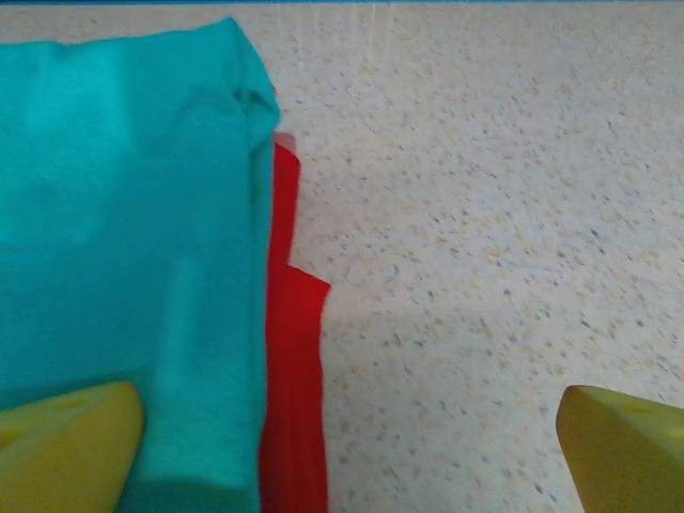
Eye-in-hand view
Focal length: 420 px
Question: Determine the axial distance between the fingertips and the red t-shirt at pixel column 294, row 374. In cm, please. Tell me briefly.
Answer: 3.7 cm along the approach axis.

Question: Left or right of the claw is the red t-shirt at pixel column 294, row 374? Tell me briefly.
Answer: Going by the photo, left.

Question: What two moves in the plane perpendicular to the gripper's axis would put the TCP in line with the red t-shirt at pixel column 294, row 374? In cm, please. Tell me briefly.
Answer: Move 1.8 cm left and 2.5 cm down.

